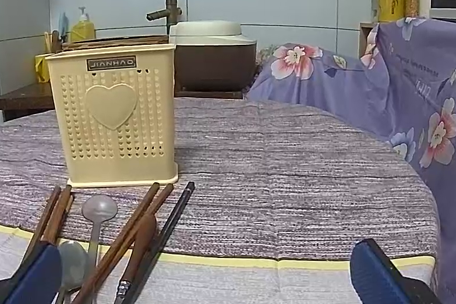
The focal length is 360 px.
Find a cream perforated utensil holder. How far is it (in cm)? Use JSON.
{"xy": [115, 110], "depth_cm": 37.4}
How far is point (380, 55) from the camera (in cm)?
106.4
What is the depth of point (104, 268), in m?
0.254
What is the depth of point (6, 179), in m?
0.417
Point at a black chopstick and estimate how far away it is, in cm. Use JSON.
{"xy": [173, 218], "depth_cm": 33.0}
